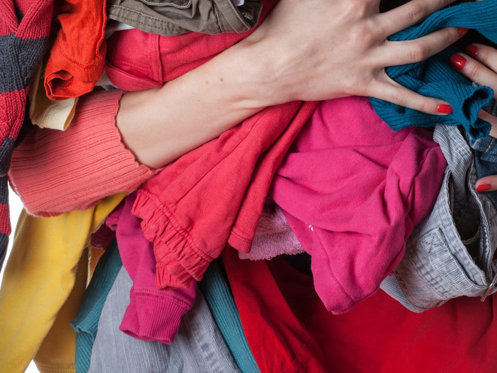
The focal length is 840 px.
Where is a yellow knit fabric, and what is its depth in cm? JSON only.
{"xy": [44, 290], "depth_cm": 79.7}
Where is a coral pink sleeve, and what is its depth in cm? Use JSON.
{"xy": [77, 160], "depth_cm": 70.2}
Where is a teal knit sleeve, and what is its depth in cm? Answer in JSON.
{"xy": [443, 73], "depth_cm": 64.1}
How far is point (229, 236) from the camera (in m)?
0.663
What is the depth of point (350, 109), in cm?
65.6
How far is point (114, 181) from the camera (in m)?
0.699
